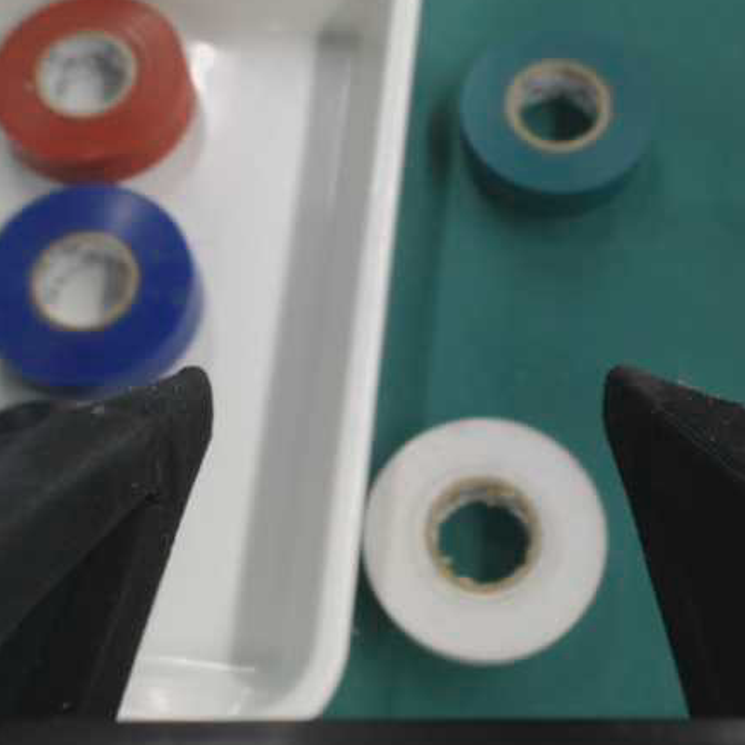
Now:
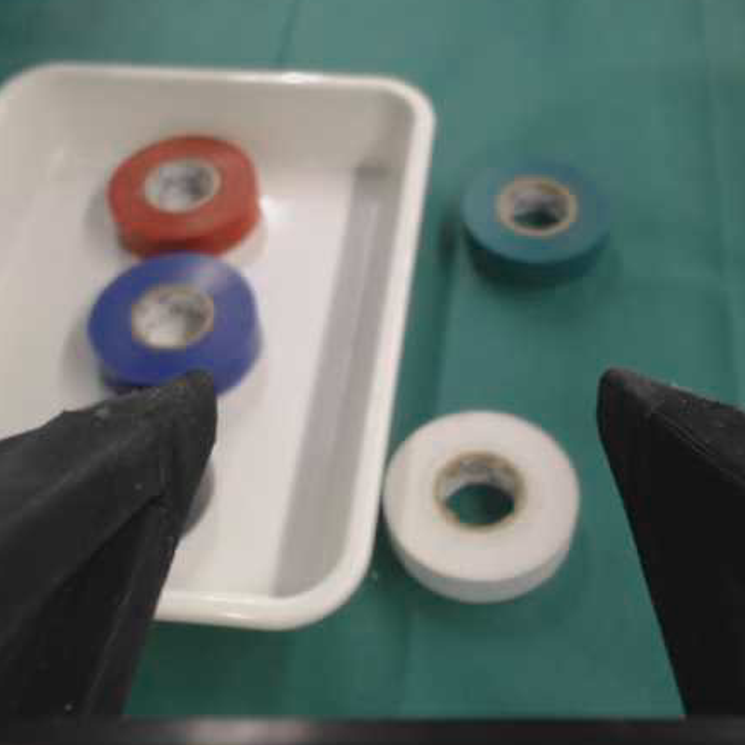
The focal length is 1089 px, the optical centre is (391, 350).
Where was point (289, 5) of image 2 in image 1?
out of view
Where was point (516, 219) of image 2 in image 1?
[532, 119]
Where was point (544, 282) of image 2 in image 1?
[564, 212]
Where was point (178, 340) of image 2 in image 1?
[97, 310]
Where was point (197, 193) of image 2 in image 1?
[107, 88]
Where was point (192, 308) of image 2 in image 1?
[111, 256]
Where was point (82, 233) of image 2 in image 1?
out of view
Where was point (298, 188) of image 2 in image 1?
[243, 65]
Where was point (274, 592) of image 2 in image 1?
[230, 654]
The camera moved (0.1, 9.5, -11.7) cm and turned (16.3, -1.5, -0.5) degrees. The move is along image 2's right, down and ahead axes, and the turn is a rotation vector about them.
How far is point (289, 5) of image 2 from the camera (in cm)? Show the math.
Same point in image 1: out of view, so can't triangulate
Depth by eye ≈ 65.3 cm
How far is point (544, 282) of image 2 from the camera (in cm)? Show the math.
Same point in image 1: (564, 212)
Lens distortion: small
Without the rotation = (564, 212) rotated by (-16.3, 1.5, 0.5) degrees = (594, 526)
Disparity in y = 526 - 282 = 244 px
Pixels from centre = 526 - 350 = 176 px
Depth = (focal length · move down - pixels from centre · move ahead) / disparity = (1089 · 9.5 - 176 · (-11.7)) / 244 = (10345.5 - (-2059.2)) / 244 = 12404.7 / 244 = 50.8 cm
